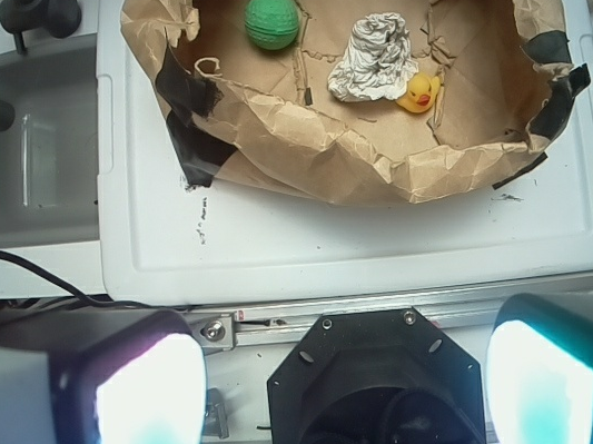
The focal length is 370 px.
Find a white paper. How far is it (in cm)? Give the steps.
Position in the image: (372, 57)
Edge pixels: (371, 15), (374, 101)
Size in pixels = √((374 − 371)² + (101 − 15)²) = 86 px
Actual size ≈ 6.2 cm
Depth = focal length × actual size / size in pixels = 370 × 6.2 / 86 = 26.7 cm
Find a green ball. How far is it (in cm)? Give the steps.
Position in the image: (272, 20)
Edge pixels: (245, 21), (298, 21)
Size in pixels = 298 − 245 = 53 px
Actual size ≈ 3.9 cm
Depth = focal length × actual size / size in pixels = 370 × 3.9 / 53 = 27.2 cm
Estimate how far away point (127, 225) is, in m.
0.29
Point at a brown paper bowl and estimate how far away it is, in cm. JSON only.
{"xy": [355, 158], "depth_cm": 16.7}
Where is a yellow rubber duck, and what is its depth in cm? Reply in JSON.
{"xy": [421, 94], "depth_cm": 26.9}
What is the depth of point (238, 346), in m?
0.28
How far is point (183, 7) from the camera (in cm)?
20.2
